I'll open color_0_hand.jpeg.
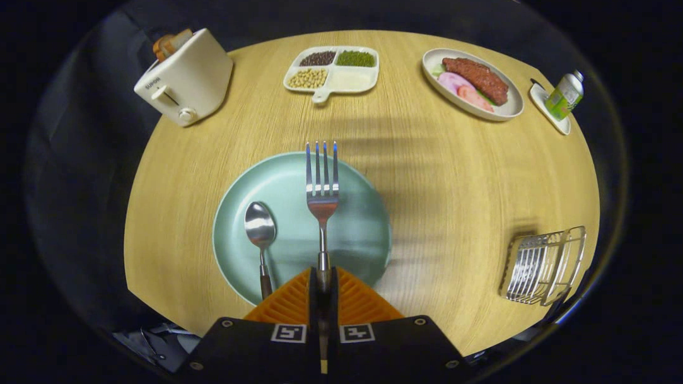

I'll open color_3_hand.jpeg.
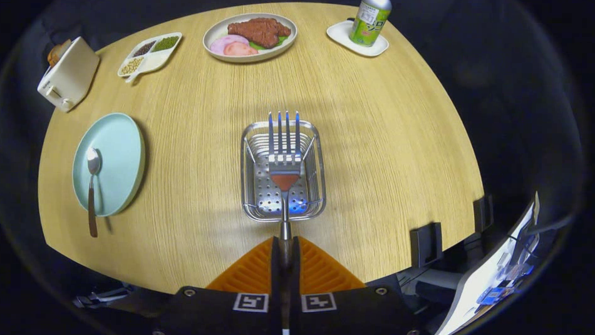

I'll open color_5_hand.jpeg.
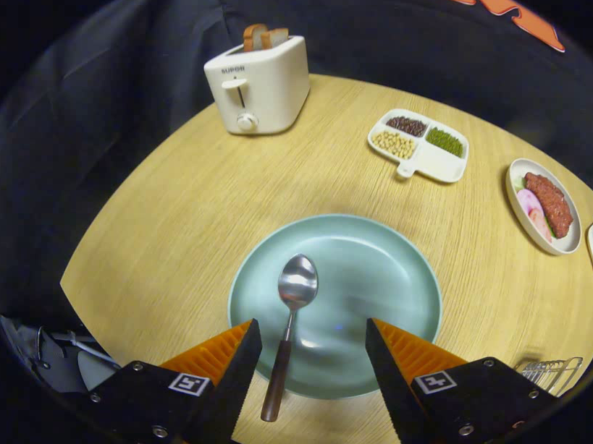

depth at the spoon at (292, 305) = 22.4cm
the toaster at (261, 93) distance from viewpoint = 31.0cm
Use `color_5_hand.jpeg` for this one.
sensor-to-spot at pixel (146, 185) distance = 37.7cm
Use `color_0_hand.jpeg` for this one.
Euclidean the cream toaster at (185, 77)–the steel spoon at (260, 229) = 32.3cm
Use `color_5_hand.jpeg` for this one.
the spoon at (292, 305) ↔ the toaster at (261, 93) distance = 33.6cm
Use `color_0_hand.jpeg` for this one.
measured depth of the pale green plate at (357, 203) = 23.9cm
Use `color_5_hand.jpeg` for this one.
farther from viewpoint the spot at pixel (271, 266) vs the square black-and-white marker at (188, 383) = The spot at pixel (271, 266)
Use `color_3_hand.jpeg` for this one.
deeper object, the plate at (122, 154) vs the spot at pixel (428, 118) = The spot at pixel (428, 118)
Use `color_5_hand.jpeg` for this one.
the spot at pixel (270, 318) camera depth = 22.7cm
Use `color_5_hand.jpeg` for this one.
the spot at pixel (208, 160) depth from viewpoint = 38.9cm
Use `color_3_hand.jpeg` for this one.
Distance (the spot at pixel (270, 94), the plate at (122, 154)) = 30.0cm
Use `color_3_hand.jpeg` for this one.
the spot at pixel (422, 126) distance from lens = 31.7cm
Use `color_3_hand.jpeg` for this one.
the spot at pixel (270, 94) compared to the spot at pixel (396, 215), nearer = The spot at pixel (396, 215)
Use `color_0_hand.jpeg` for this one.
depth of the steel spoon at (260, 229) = 23.4cm
